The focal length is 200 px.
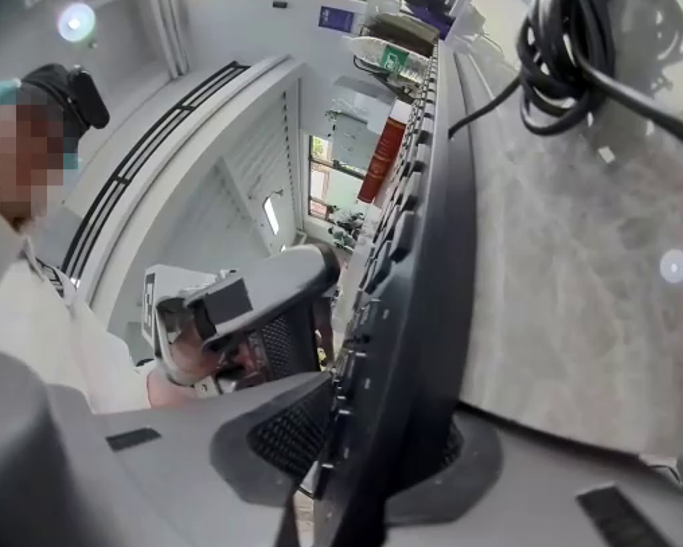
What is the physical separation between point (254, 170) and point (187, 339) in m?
3.79

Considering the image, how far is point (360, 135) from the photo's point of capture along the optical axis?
2806 millimetres

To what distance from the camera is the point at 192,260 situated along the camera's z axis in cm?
250.4

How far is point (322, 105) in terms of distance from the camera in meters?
2.88

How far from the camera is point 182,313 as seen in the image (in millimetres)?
126

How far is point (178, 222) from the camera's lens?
6.581ft

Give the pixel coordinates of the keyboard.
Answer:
[429,245]

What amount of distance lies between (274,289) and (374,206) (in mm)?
507

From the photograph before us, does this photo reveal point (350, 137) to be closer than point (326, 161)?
Yes

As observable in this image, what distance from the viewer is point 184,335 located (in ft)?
0.41

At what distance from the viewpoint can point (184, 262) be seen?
2.36 m

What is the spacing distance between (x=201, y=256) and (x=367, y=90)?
10.888 feet

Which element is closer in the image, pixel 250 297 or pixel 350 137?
pixel 250 297

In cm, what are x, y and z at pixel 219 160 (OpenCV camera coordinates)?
(-145.1, -133.2, 205.2)

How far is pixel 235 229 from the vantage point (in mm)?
3323

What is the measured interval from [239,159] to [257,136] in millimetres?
520

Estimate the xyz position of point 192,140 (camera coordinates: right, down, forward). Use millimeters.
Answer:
(-1542, -1363, 1627)

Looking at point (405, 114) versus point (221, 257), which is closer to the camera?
point (405, 114)
